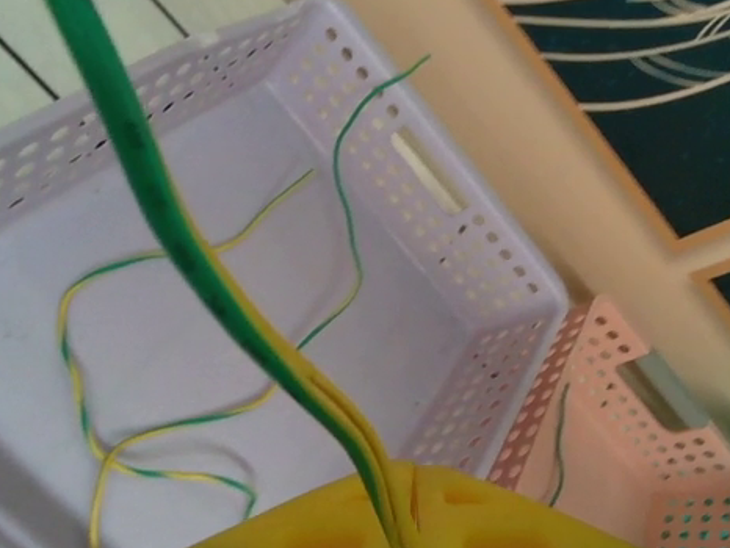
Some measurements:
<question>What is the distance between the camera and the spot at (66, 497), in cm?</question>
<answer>Around 27.8 cm.</answer>
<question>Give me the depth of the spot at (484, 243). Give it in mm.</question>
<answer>I'd estimate 409 mm.</answer>
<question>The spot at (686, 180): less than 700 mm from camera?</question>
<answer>Yes.</answer>
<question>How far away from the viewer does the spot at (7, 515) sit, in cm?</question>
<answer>The depth is 26.5 cm.</answer>
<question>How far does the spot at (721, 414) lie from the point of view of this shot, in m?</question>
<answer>That's 0.549 m.</answer>
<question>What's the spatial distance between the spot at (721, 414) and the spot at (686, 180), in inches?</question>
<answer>Somewhere around 9.7 in.</answer>
